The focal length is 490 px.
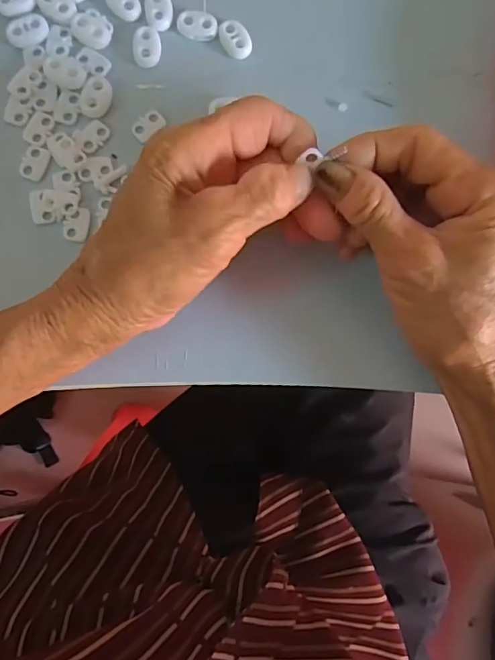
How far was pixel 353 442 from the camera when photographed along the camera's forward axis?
15.21 inches

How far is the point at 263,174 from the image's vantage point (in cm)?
19.7

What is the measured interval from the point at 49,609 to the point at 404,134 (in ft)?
1.094

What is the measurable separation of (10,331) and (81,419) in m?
0.788

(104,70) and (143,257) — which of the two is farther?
(104,70)

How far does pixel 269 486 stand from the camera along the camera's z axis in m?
0.367

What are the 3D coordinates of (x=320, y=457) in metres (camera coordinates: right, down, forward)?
(0.056, 0.098, 0.380)

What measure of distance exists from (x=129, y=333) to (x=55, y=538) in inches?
8.39

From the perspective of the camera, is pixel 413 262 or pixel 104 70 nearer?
pixel 413 262

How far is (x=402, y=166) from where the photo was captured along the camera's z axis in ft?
0.712

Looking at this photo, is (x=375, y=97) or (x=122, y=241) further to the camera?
(x=375, y=97)

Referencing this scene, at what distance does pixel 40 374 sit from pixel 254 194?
120mm

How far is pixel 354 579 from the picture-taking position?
1.138 ft

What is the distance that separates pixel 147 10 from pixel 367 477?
0.341 meters

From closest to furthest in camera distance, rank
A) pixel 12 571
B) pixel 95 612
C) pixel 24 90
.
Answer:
pixel 24 90 < pixel 95 612 < pixel 12 571

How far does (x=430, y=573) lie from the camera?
1.249 feet

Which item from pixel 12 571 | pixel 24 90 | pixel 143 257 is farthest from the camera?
pixel 12 571

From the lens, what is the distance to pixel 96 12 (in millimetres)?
268

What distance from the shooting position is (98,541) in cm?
33.9

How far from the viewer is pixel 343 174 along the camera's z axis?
0.209 meters

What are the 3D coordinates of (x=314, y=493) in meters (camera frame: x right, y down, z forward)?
(0.050, 0.122, 0.369)

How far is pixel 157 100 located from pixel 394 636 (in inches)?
14.95

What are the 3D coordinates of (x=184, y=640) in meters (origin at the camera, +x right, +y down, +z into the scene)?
(-0.034, 0.167, 0.266)
